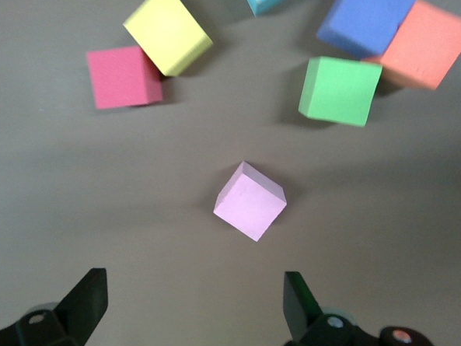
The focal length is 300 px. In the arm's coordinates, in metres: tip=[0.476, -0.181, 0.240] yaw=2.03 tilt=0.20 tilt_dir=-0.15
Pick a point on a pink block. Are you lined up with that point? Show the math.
Pink block: at (124, 75)
Going straight down, the gripper lands at: (227, 174)
Gap right in the image ≈ -0.103 m
Gap up in the image ≈ 0.124 m
Image right, in the arm's axes = (cos(yaw), sin(yaw)) = (cos(2.03), sin(2.03)) = (-0.443, 0.896)
Image up, in the arm's axes = (-sin(yaw), cos(yaw)) = (-0.896, -0.443)
Move = gap right × image right + gap up × image up = -0.103 × (-0.443, 0.896) + 0.124 × (-0.896, -0.443) = (-0.065, -0.147) m
Goal = tip + move = (0.476, -0.181) + (-0.065, -0.147) = (0.411, -0.328) m
Distance to move = √((-0.065)² + (-0.147)²) = 0.161 m
Lined up (within 0.02 m)? 0.161 ≥ 0.02, so no
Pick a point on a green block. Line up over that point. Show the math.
Green block: at (339, 89)
Going straight down, the gripper lands at: (227, 174)
Gap right in the image ≈ 0.118 m
Gap up in the image ≈ 0.104 m
Image right, in the arm's axes = (cos(yaw), sin(yaw)) = (cos(2.03), sin(2.03)) = (-0.443, 0.896)
Image up, in the arm's axes = (-sin(yaw), cos(yaw)) = (-0.896, -0.443)
Move = gap right × image right + gap up × image up = 0.118 × (-0.443, 0.896) + 0.104 × (-0.896, -0.443) = (-0.145, 0.060) m
Goal = tip + move = (0.476, -0.181) + (-0.145, 0.060) = (0.331, -0.121) m
Distance to move = √((-0.145)² + 0.060²) = 0.157 m
Lined up already (within 0.02 m)? 0.157 ≥ 0.02, so no
